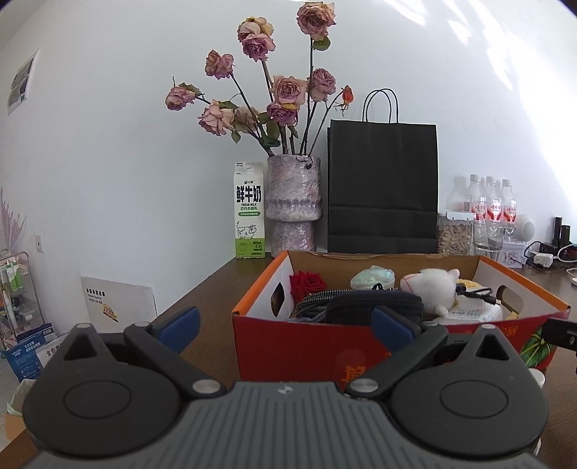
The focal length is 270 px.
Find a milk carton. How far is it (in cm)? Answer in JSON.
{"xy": [249, 175], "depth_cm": 62.1}
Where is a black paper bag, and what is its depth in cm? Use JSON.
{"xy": [383, 168], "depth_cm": 55.7}
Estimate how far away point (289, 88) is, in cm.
45.4
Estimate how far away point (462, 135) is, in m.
0.592
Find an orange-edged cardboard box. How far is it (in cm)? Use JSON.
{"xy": [275, 349], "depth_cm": 19.3}
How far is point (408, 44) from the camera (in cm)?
56.5
